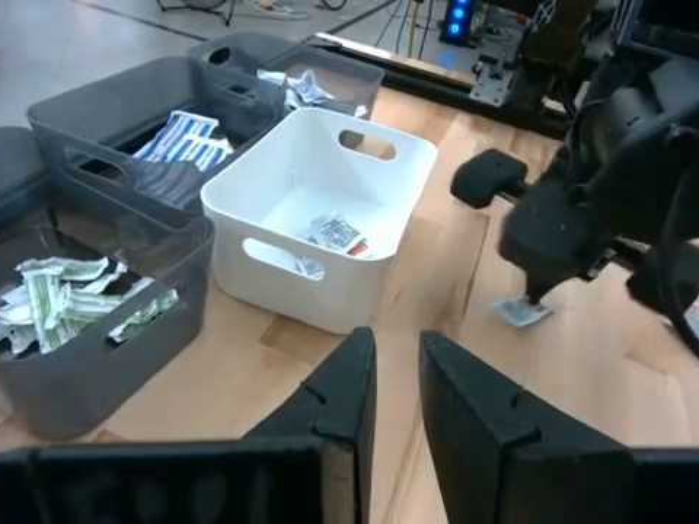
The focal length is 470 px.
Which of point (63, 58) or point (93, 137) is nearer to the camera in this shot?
point (93, 137)

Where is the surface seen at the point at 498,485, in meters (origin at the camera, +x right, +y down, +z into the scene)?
(0.020, 0.030, 0.062)

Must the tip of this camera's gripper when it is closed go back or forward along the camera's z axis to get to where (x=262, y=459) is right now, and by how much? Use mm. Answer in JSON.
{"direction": "back", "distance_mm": 74}

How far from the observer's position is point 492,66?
53.2 cm

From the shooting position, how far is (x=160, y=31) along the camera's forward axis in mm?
2547

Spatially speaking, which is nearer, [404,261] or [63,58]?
[404,261]

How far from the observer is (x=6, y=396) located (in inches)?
8.70

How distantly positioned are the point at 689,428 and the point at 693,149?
203mm

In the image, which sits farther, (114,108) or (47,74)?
(47,74)

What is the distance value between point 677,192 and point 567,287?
7.32 inches

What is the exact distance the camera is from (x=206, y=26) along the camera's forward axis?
2642 millimetres

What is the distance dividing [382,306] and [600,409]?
0.522ft

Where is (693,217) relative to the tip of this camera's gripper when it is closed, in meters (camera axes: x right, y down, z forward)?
(0.139, -0.039, 0.093)

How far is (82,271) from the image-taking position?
31.1 centimetres

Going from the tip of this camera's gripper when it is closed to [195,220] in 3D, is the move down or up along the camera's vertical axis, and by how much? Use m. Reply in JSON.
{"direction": "up", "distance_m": 0.045}

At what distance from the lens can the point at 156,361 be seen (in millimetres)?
275

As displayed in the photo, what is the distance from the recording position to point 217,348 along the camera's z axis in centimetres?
29.7

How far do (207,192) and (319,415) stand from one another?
0.828 ft

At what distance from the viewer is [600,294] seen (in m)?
0.370

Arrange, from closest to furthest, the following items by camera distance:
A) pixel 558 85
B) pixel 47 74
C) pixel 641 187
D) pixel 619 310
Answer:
pixel 641 187 → pixel 619 310 → pixel 558 85 → pixel 47 74

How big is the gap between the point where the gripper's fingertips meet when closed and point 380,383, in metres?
0.201

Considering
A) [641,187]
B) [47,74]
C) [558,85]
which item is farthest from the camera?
[47,74]

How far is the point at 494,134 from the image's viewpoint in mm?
532

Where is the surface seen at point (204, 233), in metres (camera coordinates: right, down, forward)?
(-0.088, -0.017, 0.287)

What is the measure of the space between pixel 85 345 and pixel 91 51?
8.516 feet

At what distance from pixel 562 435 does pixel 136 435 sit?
0.257 meters

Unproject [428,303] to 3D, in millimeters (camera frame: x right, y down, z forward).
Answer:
(59, 31, 351)
